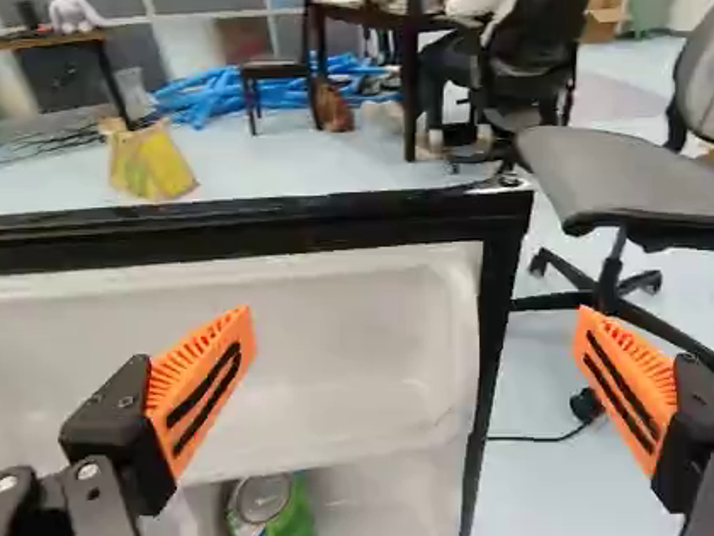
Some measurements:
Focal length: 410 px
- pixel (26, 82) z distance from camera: 271.4 cm
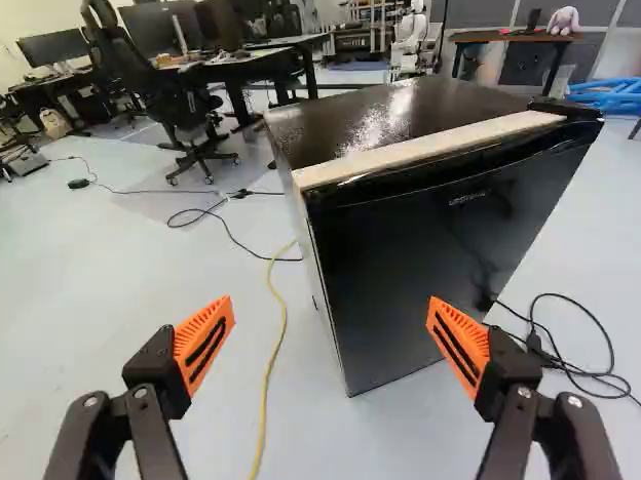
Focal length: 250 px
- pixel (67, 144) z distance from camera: 387.9 cm
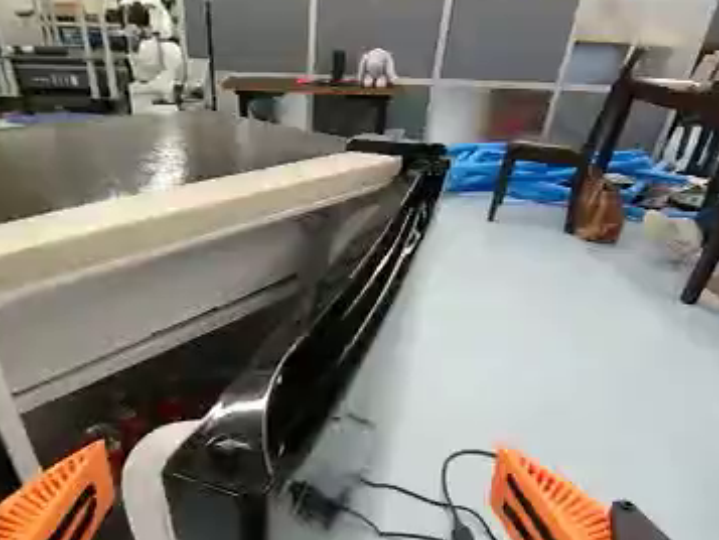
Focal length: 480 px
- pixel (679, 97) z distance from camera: 254.7 cm
